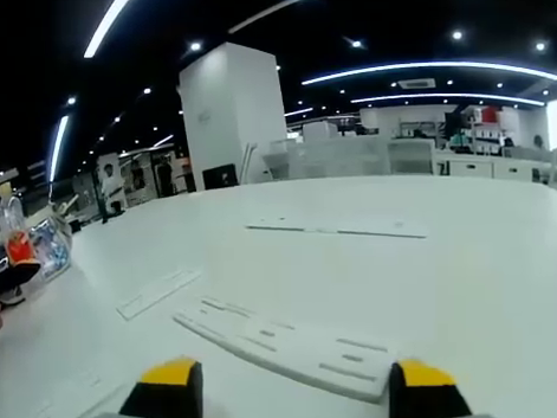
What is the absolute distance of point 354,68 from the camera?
4.345m

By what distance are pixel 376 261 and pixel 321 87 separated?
6.044 metres

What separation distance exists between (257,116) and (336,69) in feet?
8.532

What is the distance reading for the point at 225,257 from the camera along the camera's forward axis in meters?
0.323

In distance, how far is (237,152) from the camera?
2945 millimetres

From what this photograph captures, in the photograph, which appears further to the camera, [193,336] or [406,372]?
[193,336]

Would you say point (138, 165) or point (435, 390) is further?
point (138, 165)

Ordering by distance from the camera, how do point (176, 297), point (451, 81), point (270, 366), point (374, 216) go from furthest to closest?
point (451, 81)
point (374, 216)
point (176, 297)
point (270, 366)

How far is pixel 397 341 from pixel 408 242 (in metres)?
0.173

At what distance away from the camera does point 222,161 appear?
3.084m

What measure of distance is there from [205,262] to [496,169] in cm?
222.1

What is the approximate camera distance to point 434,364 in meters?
0.100

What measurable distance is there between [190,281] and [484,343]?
288 mm

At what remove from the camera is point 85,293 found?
27.5 cm

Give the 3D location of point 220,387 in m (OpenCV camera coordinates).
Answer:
(-0.036, 0.102, 0.115)

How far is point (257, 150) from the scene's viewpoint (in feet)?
10.154

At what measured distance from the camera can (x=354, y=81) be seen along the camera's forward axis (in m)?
5.272

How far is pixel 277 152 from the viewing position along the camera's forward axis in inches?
108.07

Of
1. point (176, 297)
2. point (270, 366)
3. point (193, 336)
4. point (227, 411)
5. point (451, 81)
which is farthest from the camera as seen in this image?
point (451, 81)

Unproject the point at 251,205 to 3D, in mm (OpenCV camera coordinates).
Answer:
(-73, -10, 669)

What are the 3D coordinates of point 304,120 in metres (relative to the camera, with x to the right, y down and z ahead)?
(0.592, -2.144, 5.701)

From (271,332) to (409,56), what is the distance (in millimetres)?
5407
